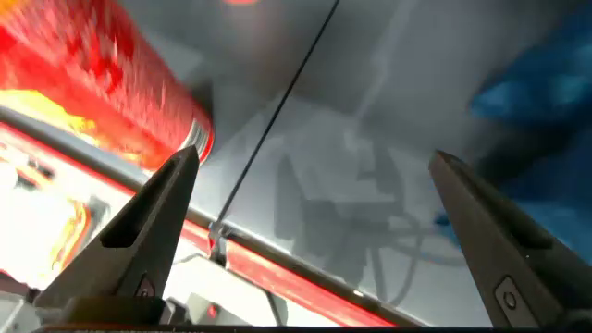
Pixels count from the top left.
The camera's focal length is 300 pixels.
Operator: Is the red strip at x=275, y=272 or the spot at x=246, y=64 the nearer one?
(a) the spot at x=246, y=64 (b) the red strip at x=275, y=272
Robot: b
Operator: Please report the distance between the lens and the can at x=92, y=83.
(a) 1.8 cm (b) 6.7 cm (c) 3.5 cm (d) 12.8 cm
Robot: d
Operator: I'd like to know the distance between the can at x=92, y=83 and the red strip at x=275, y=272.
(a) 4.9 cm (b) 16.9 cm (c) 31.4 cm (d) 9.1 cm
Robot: b
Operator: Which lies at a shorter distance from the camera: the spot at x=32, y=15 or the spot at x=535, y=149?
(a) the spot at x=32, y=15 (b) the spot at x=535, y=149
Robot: a
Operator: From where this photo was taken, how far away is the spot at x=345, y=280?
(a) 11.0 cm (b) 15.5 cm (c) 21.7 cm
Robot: c
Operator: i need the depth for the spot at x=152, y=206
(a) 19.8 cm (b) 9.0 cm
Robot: b
